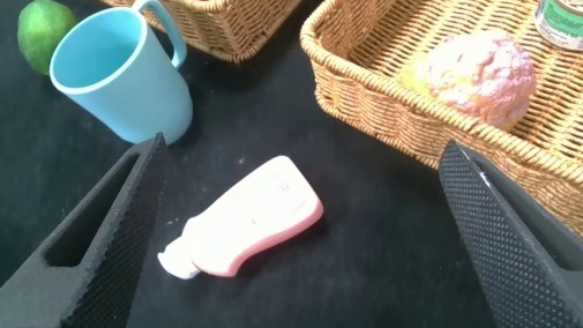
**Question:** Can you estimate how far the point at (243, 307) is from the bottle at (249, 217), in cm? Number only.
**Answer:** 6

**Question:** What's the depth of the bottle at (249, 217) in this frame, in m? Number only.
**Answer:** 0.25

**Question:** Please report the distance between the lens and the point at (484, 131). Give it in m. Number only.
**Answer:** 0.20

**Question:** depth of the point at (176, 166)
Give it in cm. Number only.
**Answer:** 32

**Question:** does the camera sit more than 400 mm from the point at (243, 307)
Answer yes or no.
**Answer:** No

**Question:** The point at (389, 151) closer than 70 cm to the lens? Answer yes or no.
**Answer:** Yes

